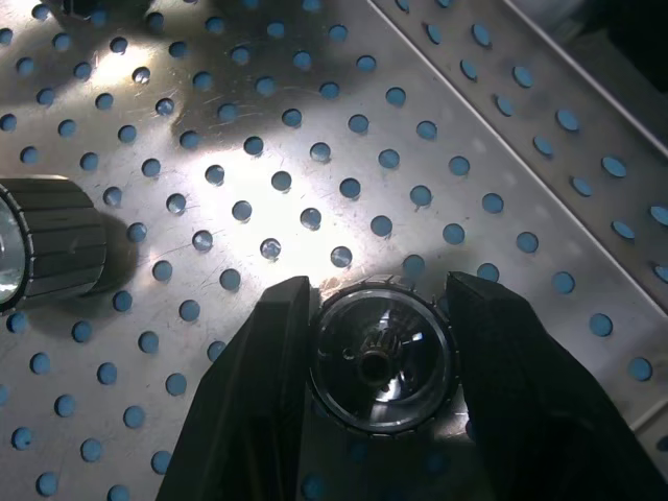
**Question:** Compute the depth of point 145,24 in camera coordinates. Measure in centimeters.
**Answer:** 13 centimeters

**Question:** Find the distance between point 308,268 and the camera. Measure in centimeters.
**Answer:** 11 centimeters

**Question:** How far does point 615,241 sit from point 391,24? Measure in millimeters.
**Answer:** 93 millimeters

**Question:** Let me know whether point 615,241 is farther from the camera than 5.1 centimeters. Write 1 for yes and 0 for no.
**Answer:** 1

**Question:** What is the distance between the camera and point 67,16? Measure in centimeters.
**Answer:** 14 centimeters

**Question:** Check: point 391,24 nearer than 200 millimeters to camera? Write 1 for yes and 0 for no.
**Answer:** 1

